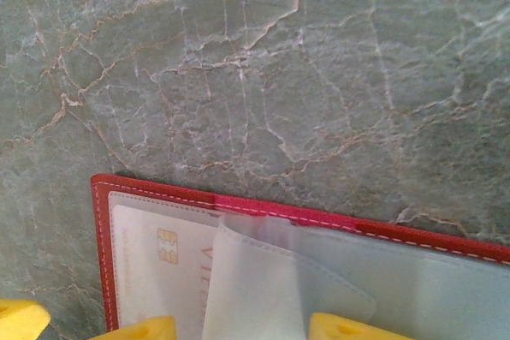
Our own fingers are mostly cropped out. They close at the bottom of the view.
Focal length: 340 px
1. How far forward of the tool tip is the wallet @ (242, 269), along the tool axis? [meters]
0.012m.
